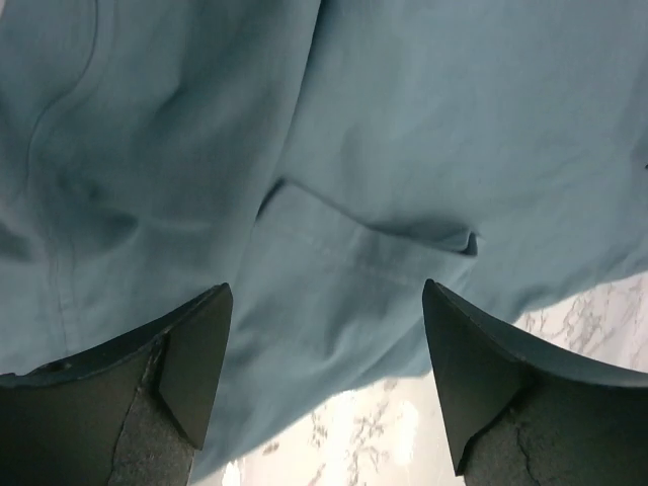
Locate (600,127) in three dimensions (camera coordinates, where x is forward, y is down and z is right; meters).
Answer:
(0.311, -0.093, 0.215)

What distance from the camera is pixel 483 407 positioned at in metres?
0.091

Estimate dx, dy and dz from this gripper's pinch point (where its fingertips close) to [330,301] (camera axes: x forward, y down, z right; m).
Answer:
(0.087, 0.015, 0.002)

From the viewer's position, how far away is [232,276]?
0.202 meters

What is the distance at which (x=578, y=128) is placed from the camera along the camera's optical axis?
299 mm

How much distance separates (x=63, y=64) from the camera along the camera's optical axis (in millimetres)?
145

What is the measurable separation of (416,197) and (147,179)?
15.1cm

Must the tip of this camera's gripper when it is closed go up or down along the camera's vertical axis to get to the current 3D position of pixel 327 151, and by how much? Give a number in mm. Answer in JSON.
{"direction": "up", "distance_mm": 67}

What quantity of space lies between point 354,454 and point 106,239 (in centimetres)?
22.9

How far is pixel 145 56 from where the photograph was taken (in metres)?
0.156

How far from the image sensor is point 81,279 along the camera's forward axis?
0.169 metres

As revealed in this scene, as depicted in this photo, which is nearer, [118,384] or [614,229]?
[118,384]

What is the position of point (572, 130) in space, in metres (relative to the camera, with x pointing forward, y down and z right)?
(0.296, -0.086, 0.183)

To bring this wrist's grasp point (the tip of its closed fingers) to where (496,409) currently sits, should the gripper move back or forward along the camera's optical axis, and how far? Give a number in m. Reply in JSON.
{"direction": "back", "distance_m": 0.065}

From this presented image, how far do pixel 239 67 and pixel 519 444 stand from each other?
0.557 ft

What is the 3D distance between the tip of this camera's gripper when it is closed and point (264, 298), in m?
0.074

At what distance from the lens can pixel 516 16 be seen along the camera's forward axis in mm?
238

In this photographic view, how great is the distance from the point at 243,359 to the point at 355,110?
148 mm

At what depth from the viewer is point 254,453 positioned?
0.245 m

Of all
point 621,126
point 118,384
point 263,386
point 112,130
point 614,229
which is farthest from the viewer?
point 614,229

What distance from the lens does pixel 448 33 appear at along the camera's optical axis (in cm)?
21.9

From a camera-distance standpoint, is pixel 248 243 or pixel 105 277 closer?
pixel 105 277

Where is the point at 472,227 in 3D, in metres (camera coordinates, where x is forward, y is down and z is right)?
(0.275, -0.012, 0.099)

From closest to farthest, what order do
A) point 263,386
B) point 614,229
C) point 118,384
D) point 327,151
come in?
point 118,384
point 327,151
point 263,386
point 614,229

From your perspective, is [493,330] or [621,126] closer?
[493,330]

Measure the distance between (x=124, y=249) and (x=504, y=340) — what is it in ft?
0.513

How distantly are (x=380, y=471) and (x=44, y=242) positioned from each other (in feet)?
0.928
